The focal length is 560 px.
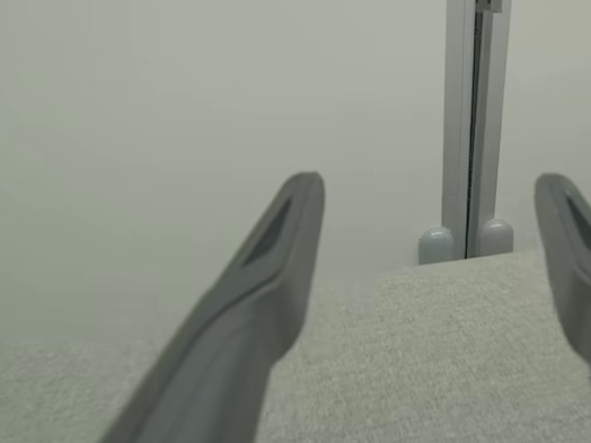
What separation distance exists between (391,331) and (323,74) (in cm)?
30.6

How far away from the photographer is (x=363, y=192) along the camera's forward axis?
55.9 centimetres

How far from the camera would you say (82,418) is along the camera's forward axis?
0.820ft

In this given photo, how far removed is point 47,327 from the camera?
586 millimetres

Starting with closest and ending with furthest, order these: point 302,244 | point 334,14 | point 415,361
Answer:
point 302,244
point 415,361
point 334,14

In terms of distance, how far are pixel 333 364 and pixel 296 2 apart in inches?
13.37

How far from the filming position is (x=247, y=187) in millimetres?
545

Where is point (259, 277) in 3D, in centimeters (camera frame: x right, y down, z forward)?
(-0.4, 0.8, 8.2)

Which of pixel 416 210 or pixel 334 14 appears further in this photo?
pixel 416 210

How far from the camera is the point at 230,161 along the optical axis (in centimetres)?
53.3

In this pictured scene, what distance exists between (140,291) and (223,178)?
135 mm

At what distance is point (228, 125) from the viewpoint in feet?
1.700

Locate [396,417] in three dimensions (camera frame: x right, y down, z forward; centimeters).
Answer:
(3.8, 7.3, 21.1)

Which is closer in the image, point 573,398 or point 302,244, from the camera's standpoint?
point 302,244

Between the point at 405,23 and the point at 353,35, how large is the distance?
0.051m

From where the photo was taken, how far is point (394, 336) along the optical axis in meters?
0.259

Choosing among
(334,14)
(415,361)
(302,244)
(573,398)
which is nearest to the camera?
(302,244)

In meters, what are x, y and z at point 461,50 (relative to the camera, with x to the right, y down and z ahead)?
(0.158, -0.167, 0.507)

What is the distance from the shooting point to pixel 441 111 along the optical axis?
53.2cm

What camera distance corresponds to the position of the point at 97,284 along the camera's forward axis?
57.2 cm

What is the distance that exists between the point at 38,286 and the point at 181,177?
15.8 cm

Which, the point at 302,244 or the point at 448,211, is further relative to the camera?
the point at 448,211
